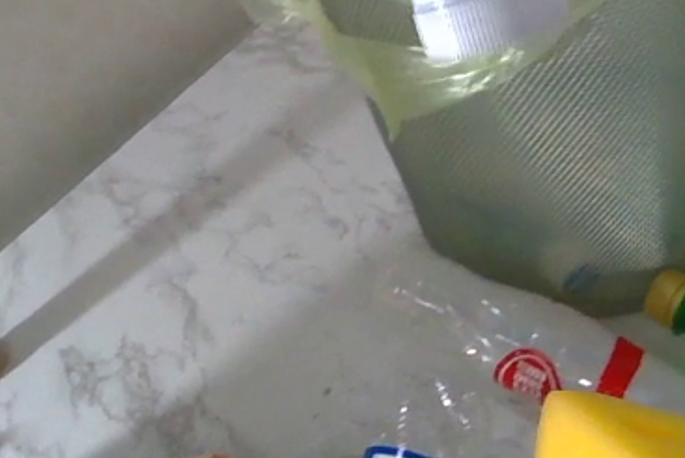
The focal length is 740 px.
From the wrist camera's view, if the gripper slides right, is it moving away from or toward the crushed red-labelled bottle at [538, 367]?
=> toward
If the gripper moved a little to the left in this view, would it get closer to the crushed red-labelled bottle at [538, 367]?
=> no
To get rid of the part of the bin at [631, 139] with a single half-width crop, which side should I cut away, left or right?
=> right
